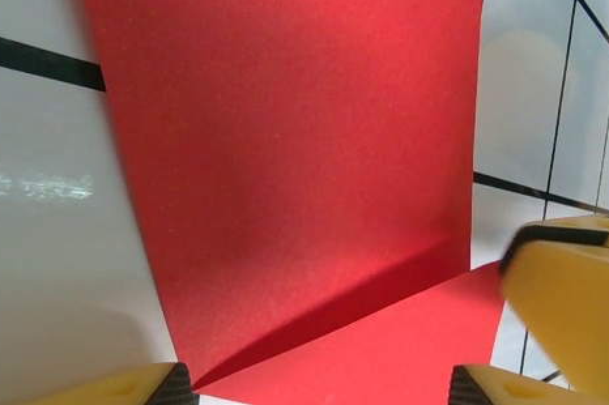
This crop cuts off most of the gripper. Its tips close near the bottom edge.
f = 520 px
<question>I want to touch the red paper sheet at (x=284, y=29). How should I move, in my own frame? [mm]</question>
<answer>8 mm left; 56 mm up; 45 mm forward</answer>
